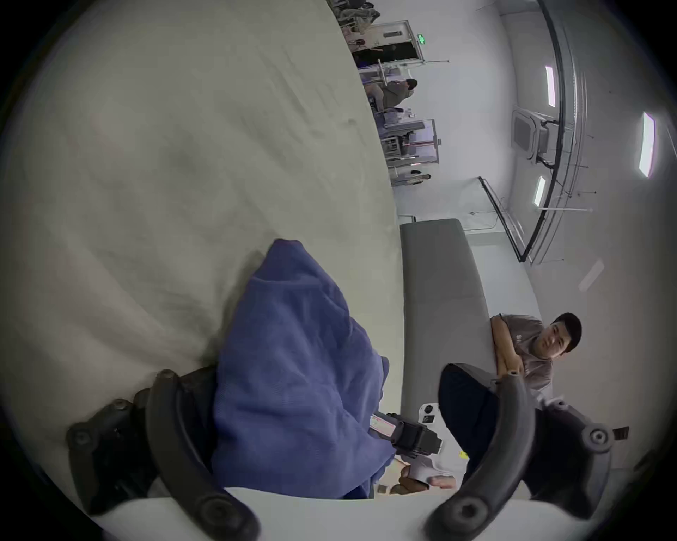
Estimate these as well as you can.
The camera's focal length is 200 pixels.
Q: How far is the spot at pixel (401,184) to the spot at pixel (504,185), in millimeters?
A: 4474 millimeters.
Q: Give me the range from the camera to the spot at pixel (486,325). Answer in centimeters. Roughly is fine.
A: 86 centimeters.
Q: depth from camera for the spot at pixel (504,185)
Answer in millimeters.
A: 5786 millimeters.
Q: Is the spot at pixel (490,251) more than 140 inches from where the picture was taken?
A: Yes.
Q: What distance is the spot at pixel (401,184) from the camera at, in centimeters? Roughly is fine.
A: 676 centimeters.
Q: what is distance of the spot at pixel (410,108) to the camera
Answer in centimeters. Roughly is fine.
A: 472 centimeters.
